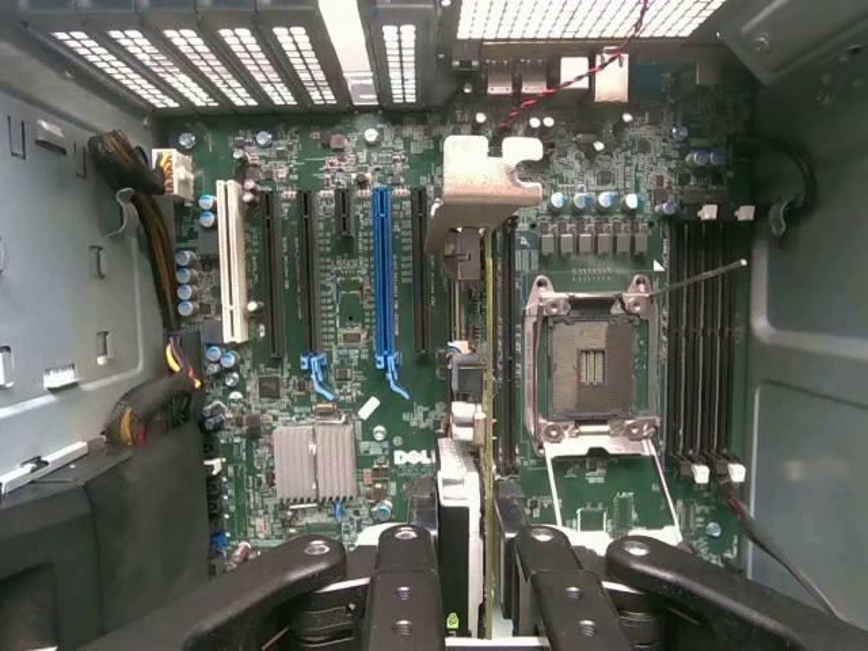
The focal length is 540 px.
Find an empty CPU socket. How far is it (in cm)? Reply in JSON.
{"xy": [590, 360], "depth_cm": 30.2}
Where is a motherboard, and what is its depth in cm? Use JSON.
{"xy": [339, 407], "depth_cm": 30.2}
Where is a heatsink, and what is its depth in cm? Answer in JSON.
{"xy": [313, 461], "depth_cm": 29.9}
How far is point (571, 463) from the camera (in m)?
0.308
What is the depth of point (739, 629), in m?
0.081
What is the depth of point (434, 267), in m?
0.297
